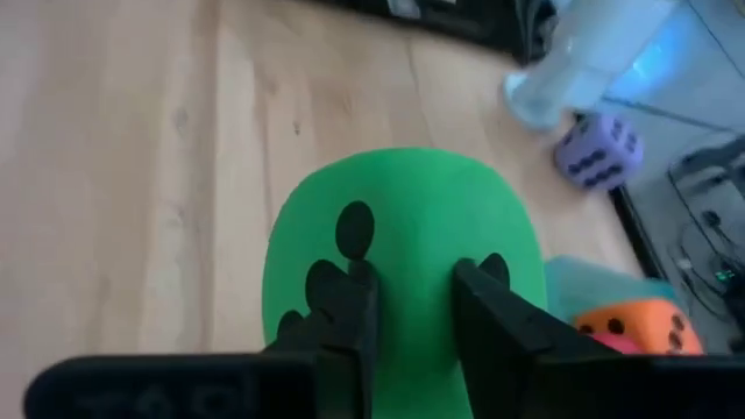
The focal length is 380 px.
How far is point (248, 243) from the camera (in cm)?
30.9
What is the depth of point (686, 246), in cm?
207.9
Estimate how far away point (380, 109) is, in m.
0.44
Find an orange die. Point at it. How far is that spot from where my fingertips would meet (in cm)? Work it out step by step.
Where the fingertips would meet: pixel (409, 276), depth ≈ 10.9 cm
Orange die: pixel (647, 320), depth ≈ 35.0 cm
Forward = object depth - fingertip depth = 35.0 - 10.9 = 24.1 cm
Right of the fingertips ≈ 24.7 cm
Down from the fingertips ≈ 8.3 cm
Distance = sqrt(forward^2 + right^2 + down^2) = sqrt(24.1^2 + 24.7^2 + 8.3^2) = 35.5 cm
